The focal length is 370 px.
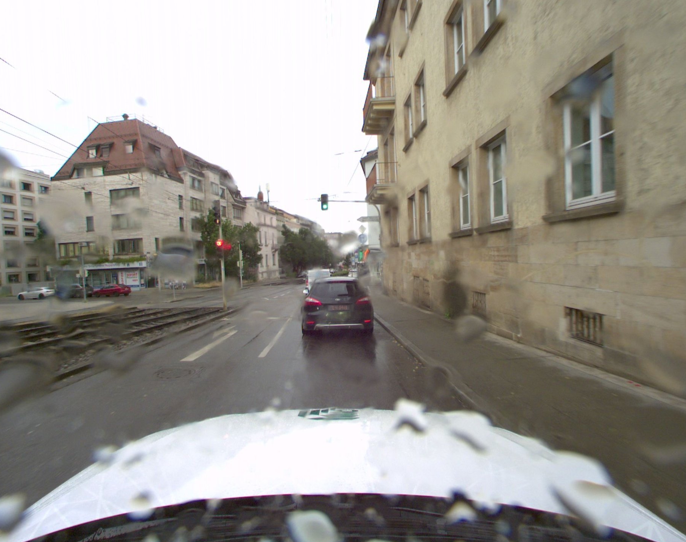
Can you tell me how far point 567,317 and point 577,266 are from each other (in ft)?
2.63

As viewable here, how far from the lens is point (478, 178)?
27.4 feet

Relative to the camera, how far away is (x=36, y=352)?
864cm

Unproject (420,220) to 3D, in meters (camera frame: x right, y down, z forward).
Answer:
(2.78, -1.82, 13.51)

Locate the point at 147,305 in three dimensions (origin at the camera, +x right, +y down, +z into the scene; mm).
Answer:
(-12831, 2186, 23199)

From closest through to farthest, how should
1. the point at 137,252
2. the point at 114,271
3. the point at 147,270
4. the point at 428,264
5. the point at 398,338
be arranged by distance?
the point at 398,338 → the point at 428,264 → the point at 147,270 → the point at 137,252 → the point at 114,271

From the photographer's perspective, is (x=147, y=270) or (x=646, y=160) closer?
(x=646, y=160)

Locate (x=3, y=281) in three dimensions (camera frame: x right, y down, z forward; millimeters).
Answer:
(-58195, 1811, 59491)

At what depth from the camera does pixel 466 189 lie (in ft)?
32.4

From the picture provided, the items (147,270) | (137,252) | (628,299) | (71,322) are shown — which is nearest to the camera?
(628,299)

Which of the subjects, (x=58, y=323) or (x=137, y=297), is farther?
(x=137, y=297)

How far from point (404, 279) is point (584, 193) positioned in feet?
36.7

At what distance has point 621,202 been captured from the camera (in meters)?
4.44

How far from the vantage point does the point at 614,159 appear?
448 centimetres

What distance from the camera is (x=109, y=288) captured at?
39.2 m

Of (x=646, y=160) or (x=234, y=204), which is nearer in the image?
(x=646, y=160)

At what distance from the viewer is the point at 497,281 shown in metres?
7.62

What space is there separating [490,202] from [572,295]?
3.40 meters

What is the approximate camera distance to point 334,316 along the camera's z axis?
8.52 meters

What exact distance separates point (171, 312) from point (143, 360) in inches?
502

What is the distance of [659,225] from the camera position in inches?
156

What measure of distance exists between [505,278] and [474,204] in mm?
2099

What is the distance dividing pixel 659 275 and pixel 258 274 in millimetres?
69056
